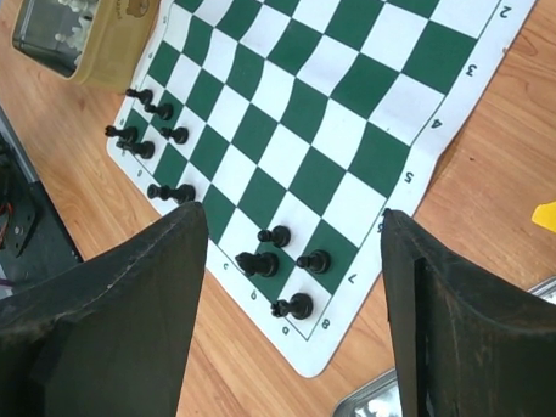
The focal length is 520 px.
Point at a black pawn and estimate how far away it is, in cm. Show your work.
Location: (297, 308)
Edge pixels: (271, 306), (312, 306)
Apparent span = 312 - 271 = 41 px
Real span ≈ 2.8 cm
Depth = focal length × real span / apparent span = 520 × 2.8 / 41 = 35.5 cm
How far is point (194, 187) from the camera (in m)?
0.440
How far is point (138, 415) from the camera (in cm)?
9.2
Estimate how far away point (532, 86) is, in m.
0.282
